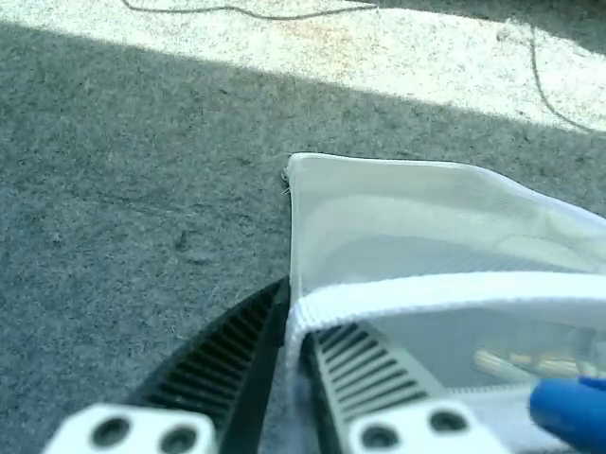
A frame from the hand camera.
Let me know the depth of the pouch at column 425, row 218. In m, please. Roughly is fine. 0.28
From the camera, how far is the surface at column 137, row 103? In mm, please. 310
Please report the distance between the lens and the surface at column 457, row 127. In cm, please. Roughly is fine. 30
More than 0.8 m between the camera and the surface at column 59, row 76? nope
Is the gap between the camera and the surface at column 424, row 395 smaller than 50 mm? nope
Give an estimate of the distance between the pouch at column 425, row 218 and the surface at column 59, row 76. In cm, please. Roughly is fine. 28
